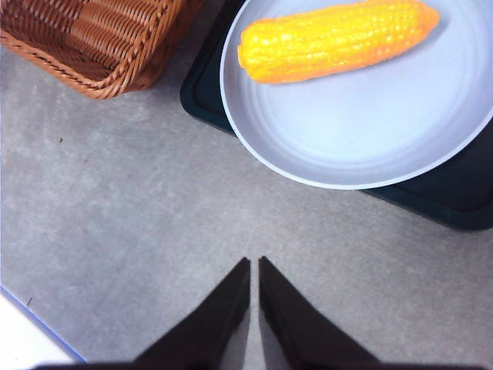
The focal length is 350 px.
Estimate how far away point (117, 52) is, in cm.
34.9
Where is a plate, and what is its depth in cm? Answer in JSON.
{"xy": [362, 130], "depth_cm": 25.5}
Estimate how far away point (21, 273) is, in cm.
33.7
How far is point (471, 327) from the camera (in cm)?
21.5
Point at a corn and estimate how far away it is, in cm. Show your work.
Position in the image: (339, 40)
Edges: (238, 58), (438, 20)
Span in pixels = √((438 − 238)² + (58 − 20)²) = 204 px
True span ≈ 13.9 cm
Depth = focal length × true span / span in pixels = 350 × 13.9 / 204 = 23.8 cm
